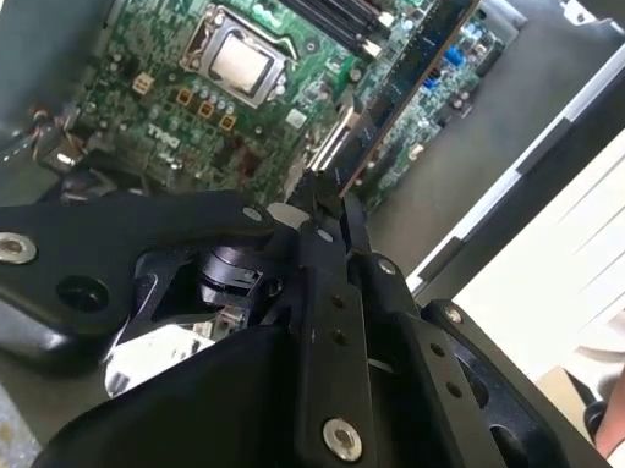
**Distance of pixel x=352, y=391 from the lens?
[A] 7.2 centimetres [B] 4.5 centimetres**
A

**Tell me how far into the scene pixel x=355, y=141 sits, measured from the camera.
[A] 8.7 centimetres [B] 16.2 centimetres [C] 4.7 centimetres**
B

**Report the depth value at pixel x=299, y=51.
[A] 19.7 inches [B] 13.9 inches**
B

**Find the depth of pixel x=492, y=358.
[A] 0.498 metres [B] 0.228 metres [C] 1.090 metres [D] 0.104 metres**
D

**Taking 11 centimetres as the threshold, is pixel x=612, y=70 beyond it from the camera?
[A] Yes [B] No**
A

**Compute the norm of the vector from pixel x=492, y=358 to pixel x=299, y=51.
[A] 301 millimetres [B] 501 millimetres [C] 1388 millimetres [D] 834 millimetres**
A

